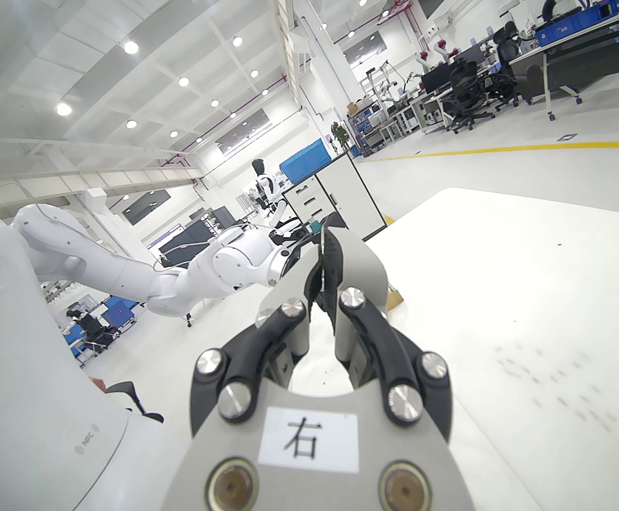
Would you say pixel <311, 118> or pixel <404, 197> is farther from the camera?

Pixel <311, 118>.

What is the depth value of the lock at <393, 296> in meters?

About 0.43 meters.

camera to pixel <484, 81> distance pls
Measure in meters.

About 3.74 meters.

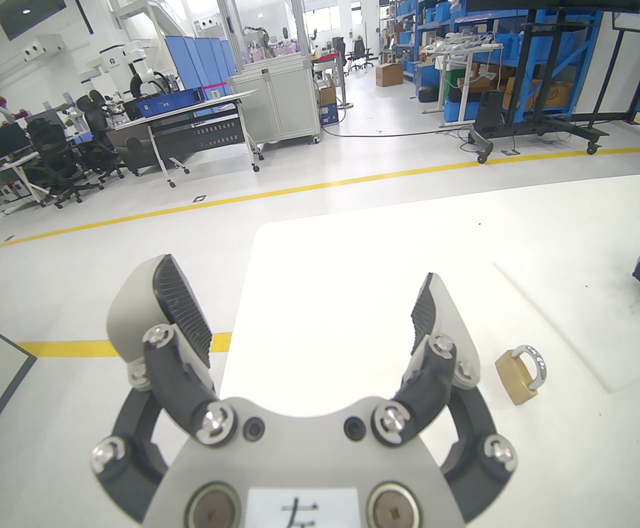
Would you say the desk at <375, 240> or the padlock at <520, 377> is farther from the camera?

The desk.

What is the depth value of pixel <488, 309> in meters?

About 0.30 meters.

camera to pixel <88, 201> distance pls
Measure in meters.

About 3.04 meters.

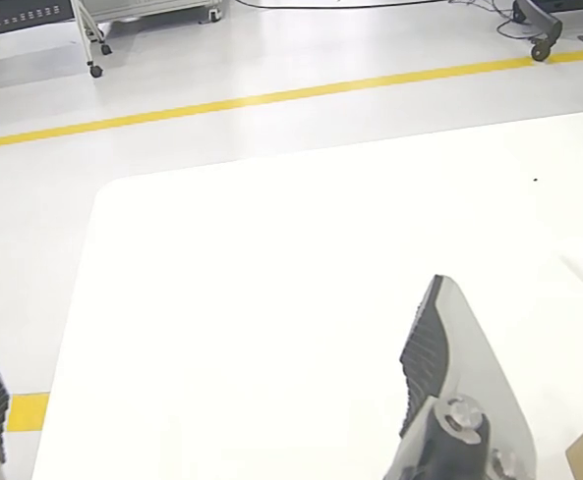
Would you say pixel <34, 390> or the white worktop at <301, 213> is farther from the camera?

Pixel <34, 390>.

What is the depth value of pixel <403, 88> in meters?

About 2.15 meters.

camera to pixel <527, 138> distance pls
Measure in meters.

About 0.50 meters.

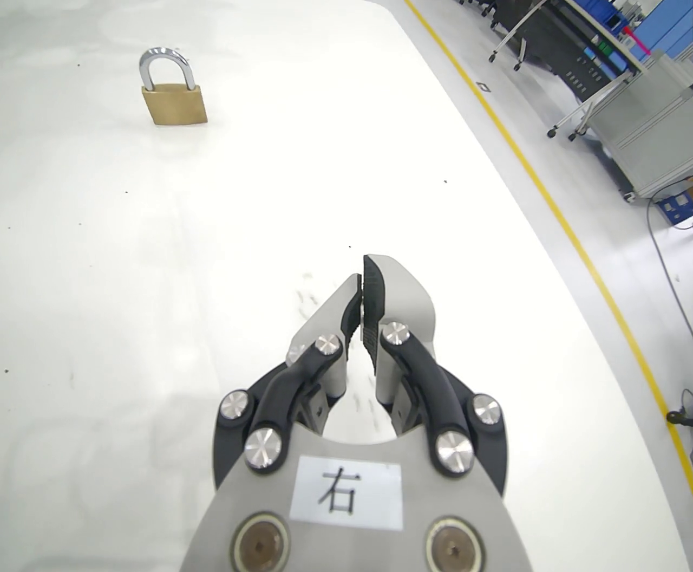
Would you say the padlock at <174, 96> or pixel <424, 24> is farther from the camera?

Pixel <424, 24>.

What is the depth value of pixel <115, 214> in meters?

About 0.18 meters.

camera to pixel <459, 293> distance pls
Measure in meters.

About 0.24 meters.

